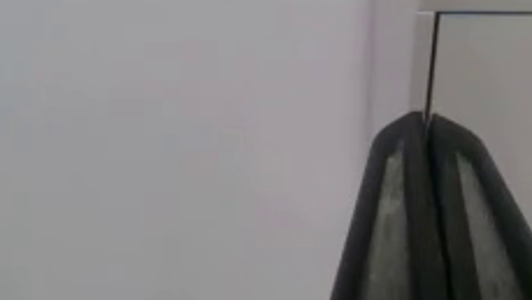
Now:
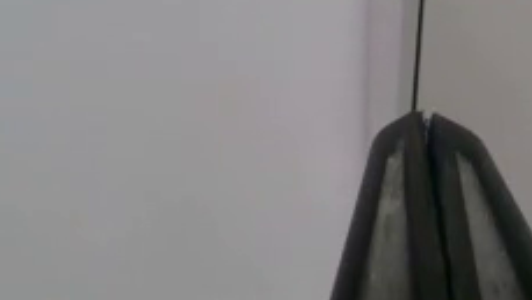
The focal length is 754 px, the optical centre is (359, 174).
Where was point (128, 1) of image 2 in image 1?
[115, 23]
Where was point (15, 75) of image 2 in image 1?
out of view
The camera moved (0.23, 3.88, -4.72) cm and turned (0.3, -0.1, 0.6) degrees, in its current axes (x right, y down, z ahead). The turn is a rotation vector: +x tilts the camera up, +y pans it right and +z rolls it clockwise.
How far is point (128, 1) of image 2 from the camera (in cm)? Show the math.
Same point in image 1: (115, 23)
Lens distortion: small
Without the rotation = (115, 23) rotated by (-0.3, 0.1, -0.6) degrees = (115, 30)
Shift in y = 30 - 1 = 29 px
Pixels from centre = 30 - 174 = -144 px
Depth = (focal length * move down - pixels from centre * move ahead) / shift = (754 * 3.88 - (-144) * (-4.72)) / 29 = (2925.52 - 679.68) / 29 = 2245.84 / 29 = 77.4 cm
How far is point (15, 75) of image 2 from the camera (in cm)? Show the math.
Same point in image 1: out of view, so can't triangulate
Estimated depth: about 81.5 cm
